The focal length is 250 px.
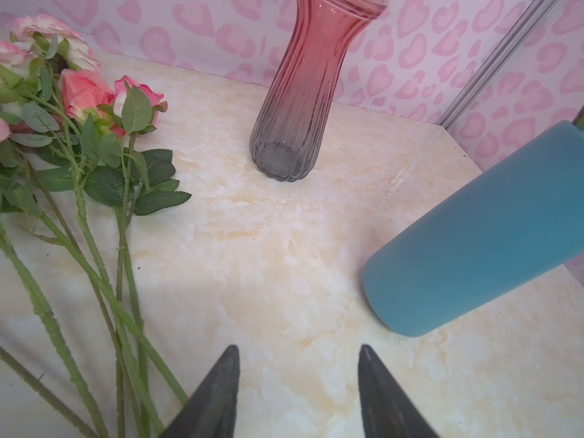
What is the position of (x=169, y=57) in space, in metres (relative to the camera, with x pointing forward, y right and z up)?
(0.475, -0.234, 0.289)

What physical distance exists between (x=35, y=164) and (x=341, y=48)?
0.339 metres

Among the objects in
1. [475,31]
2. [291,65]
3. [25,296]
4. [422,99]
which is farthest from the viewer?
[422,99]

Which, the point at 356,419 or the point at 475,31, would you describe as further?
the point at 475,31

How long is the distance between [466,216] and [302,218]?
193 mm

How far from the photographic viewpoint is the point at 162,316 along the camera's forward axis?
0.219 meters

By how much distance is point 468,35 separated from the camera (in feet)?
1.911

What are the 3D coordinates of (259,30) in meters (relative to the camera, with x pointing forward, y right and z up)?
(0.476, -0.062, 0.342)

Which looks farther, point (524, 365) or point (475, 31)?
point (475, 31)

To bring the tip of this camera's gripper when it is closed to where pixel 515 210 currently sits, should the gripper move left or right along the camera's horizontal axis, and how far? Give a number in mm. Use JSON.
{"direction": "right", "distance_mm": 153}

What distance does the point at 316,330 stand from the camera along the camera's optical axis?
0.834 ft

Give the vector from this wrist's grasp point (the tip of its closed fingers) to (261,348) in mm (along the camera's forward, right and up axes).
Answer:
(134, -29, -61)

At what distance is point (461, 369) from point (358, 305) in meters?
0.138

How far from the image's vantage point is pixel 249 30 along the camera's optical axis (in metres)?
0.474

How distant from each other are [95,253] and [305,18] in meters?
0.276

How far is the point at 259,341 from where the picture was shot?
23.1 cm

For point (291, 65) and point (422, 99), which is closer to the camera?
point (291, 65)

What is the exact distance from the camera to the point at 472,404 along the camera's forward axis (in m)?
0.260

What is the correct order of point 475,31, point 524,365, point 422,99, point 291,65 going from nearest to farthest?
point 291,65 < point 524,365 < point 475,31 < point 422,99

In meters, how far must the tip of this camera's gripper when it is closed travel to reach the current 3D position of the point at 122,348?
0.169

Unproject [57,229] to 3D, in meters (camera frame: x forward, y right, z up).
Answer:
(0.206, -0.193, -0.008)

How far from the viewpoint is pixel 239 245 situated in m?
0.284

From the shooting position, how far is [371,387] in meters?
0.076

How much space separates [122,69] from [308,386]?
0.503 m

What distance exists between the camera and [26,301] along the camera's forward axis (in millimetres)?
195

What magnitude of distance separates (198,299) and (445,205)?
24.0cm

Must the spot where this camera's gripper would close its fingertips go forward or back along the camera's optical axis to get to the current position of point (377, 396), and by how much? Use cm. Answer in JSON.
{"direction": "back", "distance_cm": 2.3}
